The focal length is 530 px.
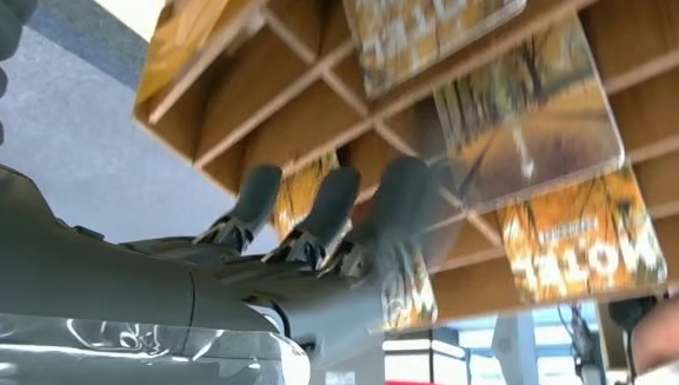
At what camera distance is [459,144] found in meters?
0.18

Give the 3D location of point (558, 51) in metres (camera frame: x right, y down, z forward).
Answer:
(0.065, -0.042, 0.150)

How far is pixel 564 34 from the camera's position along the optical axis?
0.488 feet

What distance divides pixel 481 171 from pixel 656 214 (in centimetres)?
6.4

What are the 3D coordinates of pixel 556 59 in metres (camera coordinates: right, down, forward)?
(0.064, -0.039, 0.151)

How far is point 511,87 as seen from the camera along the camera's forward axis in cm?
16.2

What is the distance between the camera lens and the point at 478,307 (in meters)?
0.26

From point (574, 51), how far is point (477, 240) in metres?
0.10

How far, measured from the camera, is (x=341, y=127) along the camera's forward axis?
0.20 metres

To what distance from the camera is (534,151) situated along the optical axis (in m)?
0.16

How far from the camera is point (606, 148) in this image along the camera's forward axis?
0.14 m

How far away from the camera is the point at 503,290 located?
0.804ft

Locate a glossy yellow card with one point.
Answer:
[580, 234]
